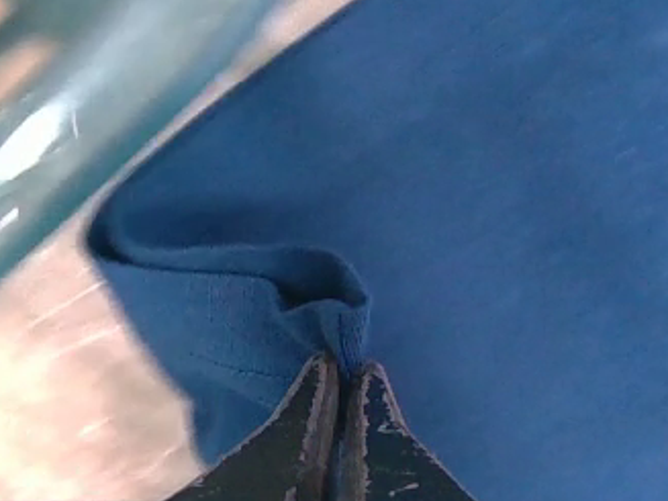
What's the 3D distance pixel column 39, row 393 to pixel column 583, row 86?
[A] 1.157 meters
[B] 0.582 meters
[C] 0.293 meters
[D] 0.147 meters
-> D
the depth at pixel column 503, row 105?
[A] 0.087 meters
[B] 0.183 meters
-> B
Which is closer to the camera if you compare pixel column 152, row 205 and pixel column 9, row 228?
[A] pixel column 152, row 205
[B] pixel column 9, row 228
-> B
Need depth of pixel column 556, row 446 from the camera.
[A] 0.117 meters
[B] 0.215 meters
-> B
